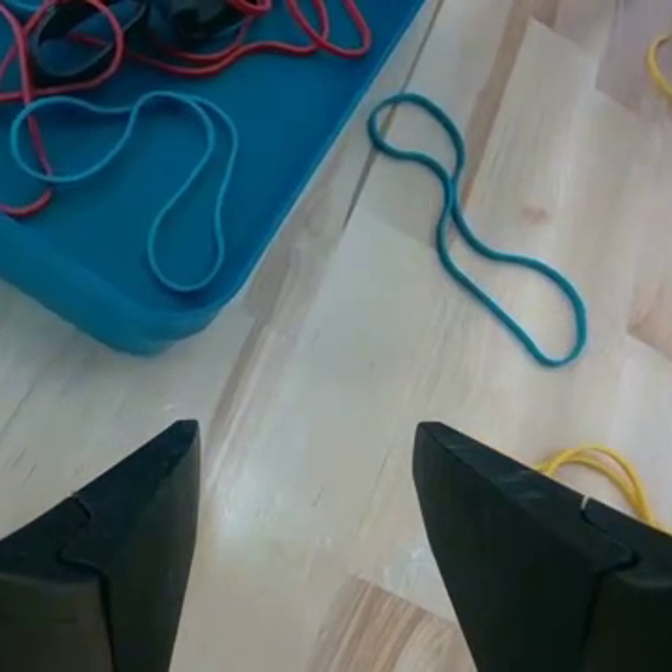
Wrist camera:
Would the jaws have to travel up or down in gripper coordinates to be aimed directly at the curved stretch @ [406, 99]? Up.
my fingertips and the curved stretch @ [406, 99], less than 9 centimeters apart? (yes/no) No.
